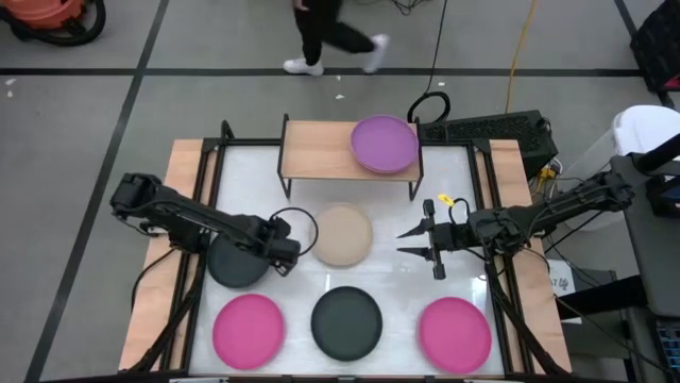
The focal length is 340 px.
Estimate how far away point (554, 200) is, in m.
0.728
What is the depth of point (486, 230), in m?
0.667
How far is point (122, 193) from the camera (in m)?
0.670
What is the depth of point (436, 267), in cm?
73.0
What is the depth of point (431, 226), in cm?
76.3
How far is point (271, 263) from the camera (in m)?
0.915
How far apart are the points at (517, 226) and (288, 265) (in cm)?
55.3
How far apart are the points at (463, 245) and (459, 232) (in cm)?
3.0
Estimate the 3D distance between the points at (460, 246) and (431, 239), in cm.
6.3
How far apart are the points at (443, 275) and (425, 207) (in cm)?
15.1
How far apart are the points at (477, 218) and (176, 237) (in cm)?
73.3
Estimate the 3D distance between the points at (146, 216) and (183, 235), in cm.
21.4
